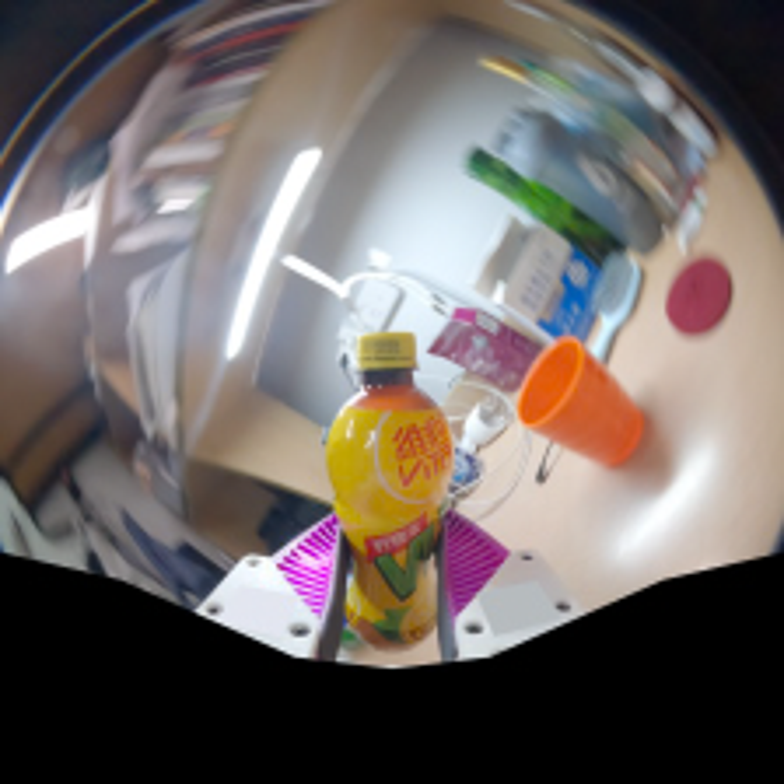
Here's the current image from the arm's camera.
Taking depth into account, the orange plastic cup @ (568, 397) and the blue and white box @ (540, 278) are 21cm apart.
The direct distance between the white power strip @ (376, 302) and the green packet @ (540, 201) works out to 39cm.
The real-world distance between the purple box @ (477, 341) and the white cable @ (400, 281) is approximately 26cm.
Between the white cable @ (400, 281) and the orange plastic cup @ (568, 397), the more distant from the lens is the white cable.
